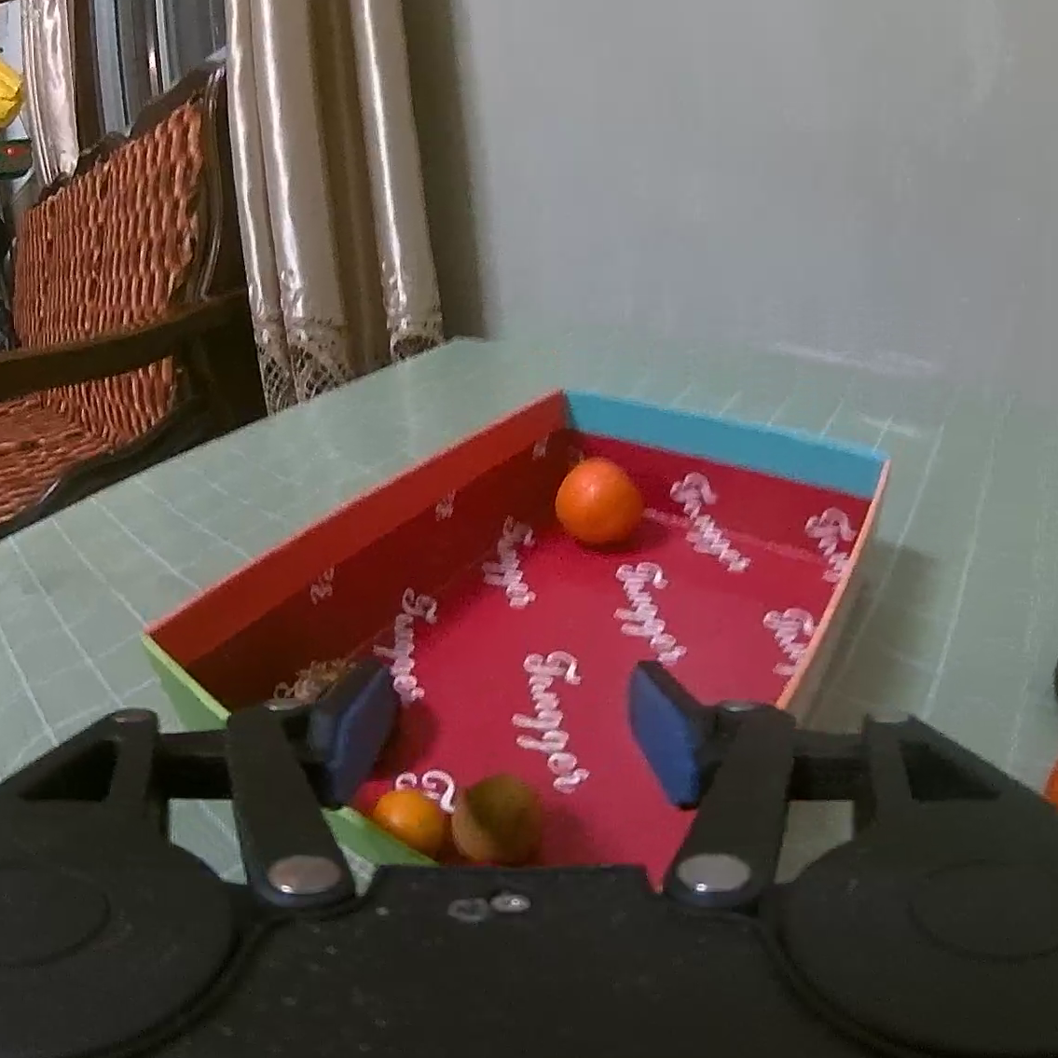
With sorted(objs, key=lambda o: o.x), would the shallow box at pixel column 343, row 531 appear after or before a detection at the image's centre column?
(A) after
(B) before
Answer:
B
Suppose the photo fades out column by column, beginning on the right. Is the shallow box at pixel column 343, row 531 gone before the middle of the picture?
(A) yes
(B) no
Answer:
B
